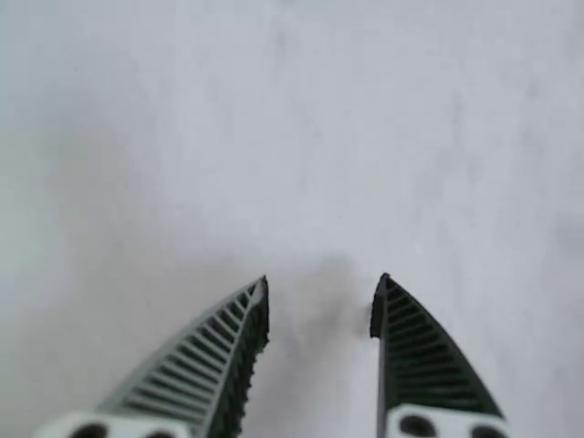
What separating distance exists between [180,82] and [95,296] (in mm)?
86

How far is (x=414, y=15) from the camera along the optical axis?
0.155 metres

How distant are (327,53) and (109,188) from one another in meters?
0.096

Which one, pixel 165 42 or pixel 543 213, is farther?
pixel 165 42

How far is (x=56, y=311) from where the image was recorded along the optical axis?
0.146 m

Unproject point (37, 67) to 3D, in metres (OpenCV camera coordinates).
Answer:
(-0.104, -0.063, 0.168)

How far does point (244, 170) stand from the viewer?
15.1cm

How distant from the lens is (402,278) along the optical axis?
137 millimetres

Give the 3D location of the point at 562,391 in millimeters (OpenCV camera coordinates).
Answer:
(81, 51, 123)

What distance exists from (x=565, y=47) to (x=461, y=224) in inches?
2.96

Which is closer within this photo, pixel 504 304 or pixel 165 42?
pixel 504 304

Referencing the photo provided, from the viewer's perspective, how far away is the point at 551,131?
142mm

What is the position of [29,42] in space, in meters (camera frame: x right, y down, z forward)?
(-0.109, -0.075, 0.171)

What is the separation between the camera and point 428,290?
0.135m

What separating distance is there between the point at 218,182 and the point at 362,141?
5.4 centimetres

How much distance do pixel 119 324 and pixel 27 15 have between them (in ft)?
0.450

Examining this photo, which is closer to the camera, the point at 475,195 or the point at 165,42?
the point at 475,195

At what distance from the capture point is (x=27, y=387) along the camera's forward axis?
14.2 centimetres

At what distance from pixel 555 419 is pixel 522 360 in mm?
18

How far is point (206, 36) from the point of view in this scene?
16.3 centimetres

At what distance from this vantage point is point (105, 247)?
0.489ft
